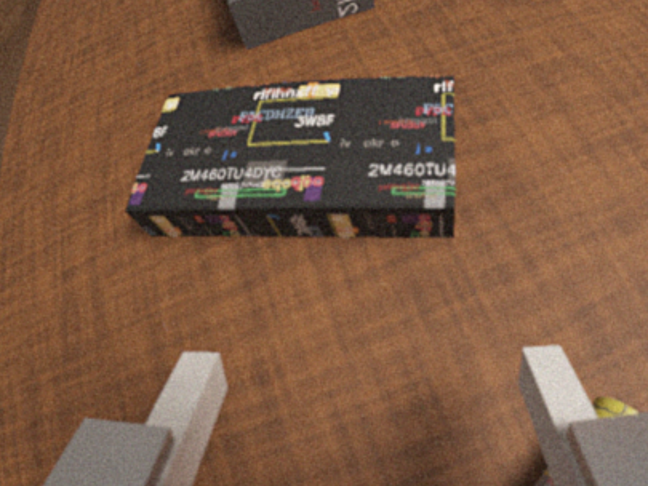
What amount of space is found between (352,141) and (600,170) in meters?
0.095

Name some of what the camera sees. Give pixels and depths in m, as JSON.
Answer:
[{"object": "box", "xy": [303, 160], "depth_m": 0.172}]

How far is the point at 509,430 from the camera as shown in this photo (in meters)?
0.137

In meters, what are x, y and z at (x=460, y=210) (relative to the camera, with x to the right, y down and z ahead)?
(0.049, -0.012, 0.175)

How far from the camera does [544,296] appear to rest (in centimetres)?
15.3

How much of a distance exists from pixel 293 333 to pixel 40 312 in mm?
120

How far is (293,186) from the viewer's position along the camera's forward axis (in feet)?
0.552

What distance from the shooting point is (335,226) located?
173 millimetres

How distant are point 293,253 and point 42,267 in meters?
0.124

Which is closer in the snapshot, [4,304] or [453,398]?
[453,398]

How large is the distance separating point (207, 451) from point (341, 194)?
3.81 inches

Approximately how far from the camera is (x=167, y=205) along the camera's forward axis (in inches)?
6.99

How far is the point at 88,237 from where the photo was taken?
0.691 feet

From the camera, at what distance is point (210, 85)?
0.237m

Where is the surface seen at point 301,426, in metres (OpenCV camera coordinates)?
(-0.008, 0.058, 0.153)

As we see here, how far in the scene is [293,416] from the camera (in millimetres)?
155
